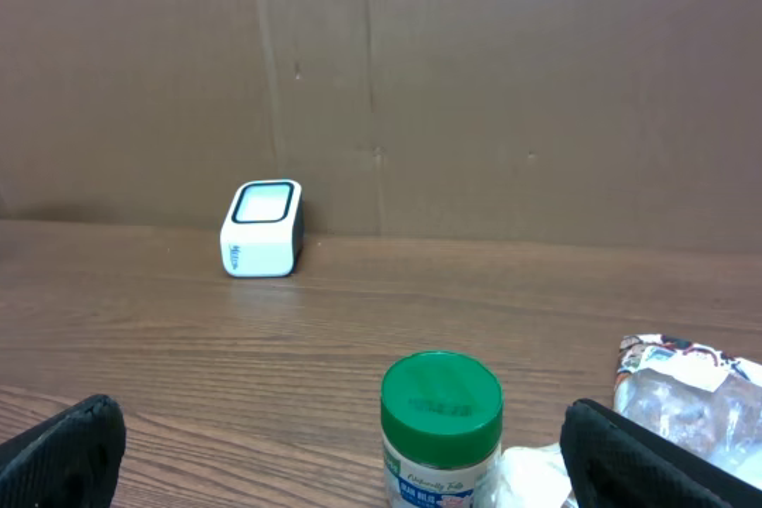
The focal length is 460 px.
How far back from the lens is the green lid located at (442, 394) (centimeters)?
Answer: 24.1
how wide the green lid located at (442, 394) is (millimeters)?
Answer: 60
